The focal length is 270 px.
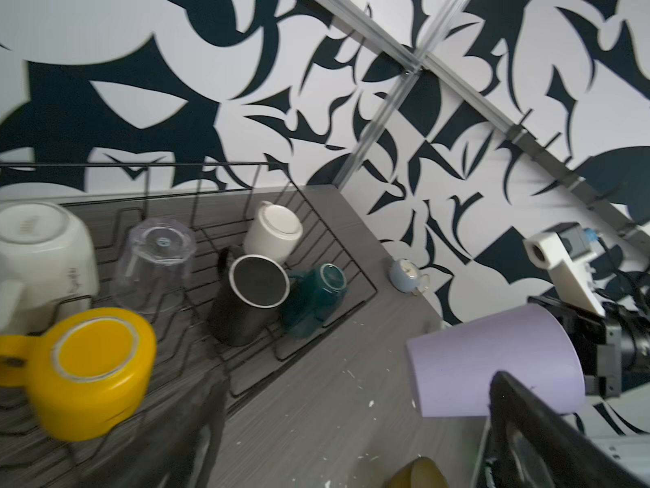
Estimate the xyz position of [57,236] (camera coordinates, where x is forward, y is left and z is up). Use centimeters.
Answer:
(27.3, 23.7, 0.7)

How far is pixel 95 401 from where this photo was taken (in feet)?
0.776

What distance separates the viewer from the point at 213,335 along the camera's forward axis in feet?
1.308

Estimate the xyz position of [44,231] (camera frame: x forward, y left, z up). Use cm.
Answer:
(27.3, 24.7, 1.1)

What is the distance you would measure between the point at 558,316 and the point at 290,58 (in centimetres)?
57.4

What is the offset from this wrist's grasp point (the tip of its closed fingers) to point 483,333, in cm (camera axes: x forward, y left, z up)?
(13.8, -13.4, -2.8)

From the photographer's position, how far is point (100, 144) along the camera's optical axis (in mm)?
454

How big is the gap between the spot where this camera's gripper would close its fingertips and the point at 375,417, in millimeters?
448

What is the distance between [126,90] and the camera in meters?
0.419

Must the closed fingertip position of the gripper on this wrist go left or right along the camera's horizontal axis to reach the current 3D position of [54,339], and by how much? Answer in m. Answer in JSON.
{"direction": "left", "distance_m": 0.220}

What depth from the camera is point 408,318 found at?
0.683 meters

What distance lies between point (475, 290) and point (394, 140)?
0.488 metres

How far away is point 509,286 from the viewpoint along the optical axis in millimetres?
683

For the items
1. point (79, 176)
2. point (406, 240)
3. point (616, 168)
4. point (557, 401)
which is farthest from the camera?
point (406, 240)

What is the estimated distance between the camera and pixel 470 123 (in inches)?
26.59

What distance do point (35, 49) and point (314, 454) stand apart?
0.576m

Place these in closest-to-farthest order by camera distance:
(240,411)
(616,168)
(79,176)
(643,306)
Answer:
(643,306), (240,411), (79,176), (616,168)

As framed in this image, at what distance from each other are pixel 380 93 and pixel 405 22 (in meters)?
0.175

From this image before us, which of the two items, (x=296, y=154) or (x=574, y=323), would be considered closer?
(x=574, y=323)

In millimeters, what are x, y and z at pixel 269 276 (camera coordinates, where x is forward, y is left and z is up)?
(387, 73, -40)

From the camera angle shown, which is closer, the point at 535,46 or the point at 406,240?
the point at 535,46

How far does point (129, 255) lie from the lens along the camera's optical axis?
0.336 metres

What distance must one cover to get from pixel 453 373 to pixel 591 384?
0.132 m

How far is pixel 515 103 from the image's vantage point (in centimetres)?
60.2

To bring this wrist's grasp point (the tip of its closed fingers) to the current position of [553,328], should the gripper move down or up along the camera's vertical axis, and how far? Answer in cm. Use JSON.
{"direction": "down", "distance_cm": 2.0}

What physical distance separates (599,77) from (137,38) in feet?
2.756

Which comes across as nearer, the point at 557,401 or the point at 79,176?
the point at 557,401
